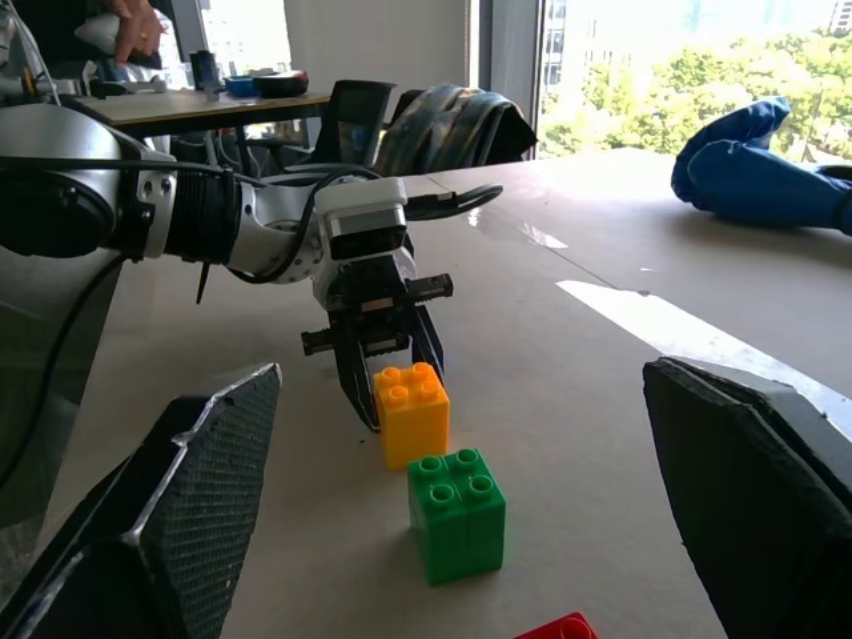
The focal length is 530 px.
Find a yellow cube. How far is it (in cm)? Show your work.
Position in the image: (413, 402)
Endpoints: (380, 419), (449, 411)
Size in pixels = √((449 − 380)² + (419 − 411)²) = 69 px
True size ≈ 3.3 cm
Distance = focal length × true size / size in pixels = 530 × 3.3 / 69 = 25.3 cm
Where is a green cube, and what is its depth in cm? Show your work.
Position in the image: (457, 505)
Endpoints: (444, 456), (473, 573)
Size in pixels = √((473 − 444)² + (573 − 456)²) = 121 px
True size ≈ 4.7 cm
Distance = focal length × true size / size in pixels = 530 × 4.7 / 121 = 20.6 cm
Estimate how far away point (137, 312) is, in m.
0.421
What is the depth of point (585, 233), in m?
0.566
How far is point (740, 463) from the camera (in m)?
0.070
